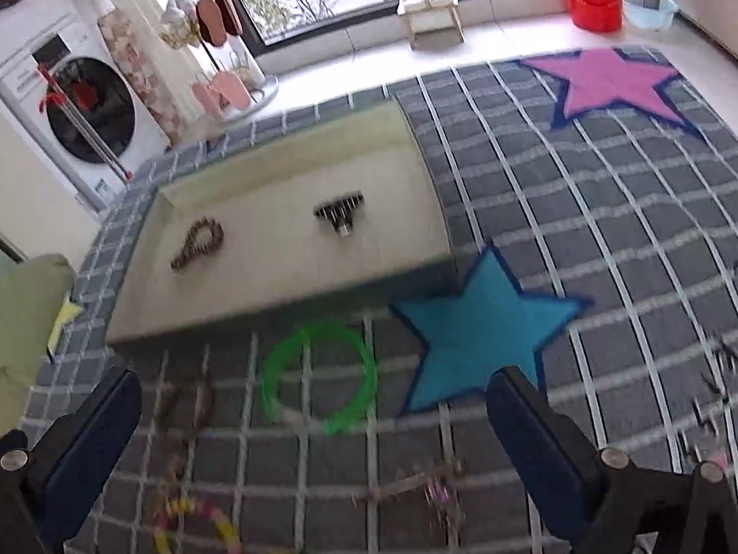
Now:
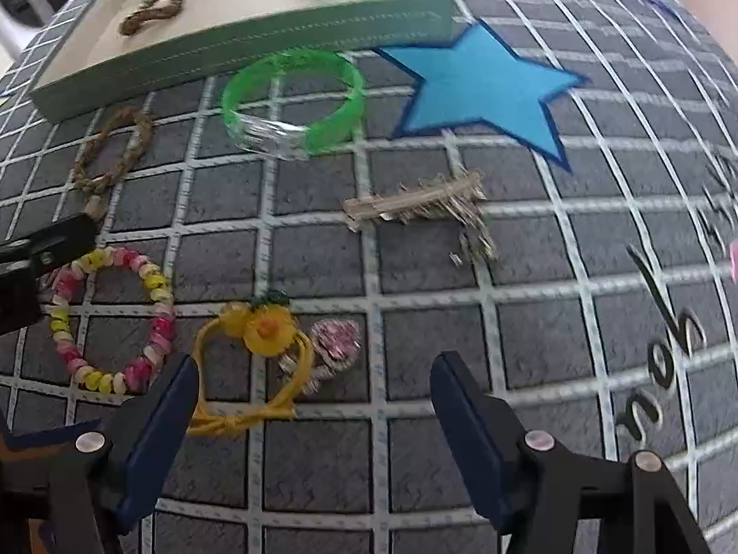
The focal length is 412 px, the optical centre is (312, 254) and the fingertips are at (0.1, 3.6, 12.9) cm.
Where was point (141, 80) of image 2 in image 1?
[197, 335]
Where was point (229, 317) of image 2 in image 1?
out of view
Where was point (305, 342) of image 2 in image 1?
out of view
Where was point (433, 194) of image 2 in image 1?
[421, 481]
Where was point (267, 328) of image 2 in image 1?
out of view
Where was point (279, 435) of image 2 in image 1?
out of view
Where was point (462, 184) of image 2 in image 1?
[447, 466]
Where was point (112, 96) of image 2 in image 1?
[175, 348]
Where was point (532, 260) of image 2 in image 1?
[495, 523]
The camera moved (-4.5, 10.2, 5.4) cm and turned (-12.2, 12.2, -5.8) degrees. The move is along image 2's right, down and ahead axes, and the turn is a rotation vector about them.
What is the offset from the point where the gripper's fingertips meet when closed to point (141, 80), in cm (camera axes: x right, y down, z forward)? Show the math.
In image 1: (197, 335)
Lens distortion: too large to triangulate
Depth by eye: about 23.0 cm
Right of the camera: about -11.0 cm
Down from the camera: about -11.1 cm
From the fingertips = (right, down, depth) - fingertips = (-11.0, -11.1, 23.0) - (0.1, 3.6, 12.9) = (-11.1, -14.7, 10.1) cm
Between the fingers? no
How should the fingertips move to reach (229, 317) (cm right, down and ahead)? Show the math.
In image 1: out of view, so can't triangulate
Depth by eye: about 14.7 cm
Right of the camera = (x - centre x) * depth / focal length = (229 - 312) * 14.7 / 412 = -3.0 cm
Down from the camera = (y - centre y) * depth / focal length = (317 - 254) * 14.7 / 412 = 2.2 cm
From the fingertips = (right, down, depth) - fingertips = (-3.0, 2.2, 14.7) - (0.1, 3.6, 12.9) = (-3.1, -1.4, 1.8) cm
Between the fingers? no
